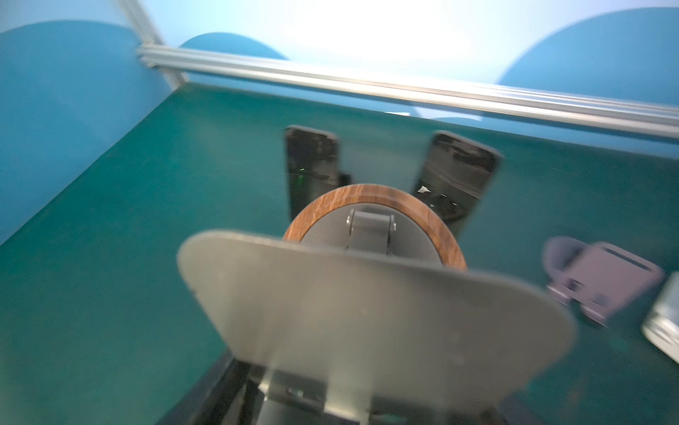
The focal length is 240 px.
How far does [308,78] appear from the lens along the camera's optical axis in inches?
19.38

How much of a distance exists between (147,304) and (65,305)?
0.12 metres

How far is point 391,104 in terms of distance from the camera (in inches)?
20.15

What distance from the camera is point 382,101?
51.2cm

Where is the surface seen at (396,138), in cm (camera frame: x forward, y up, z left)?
(48.9, 12.9, -12.1)

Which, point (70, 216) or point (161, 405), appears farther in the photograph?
point (70, 216)

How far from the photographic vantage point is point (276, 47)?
49.4 centimetres

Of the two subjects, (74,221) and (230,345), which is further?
(74,221)

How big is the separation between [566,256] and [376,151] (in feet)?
1.08

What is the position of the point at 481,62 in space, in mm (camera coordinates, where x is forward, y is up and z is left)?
(369, 206, -224)

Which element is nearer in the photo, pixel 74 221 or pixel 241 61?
pixel 74 221

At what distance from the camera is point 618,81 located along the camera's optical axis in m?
0.32

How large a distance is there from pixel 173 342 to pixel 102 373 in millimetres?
85

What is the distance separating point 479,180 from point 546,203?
0.23 m

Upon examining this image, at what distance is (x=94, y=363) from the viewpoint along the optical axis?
30.0cm

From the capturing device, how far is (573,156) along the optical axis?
16.89 inches

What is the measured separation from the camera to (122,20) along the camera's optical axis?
1.680 ft
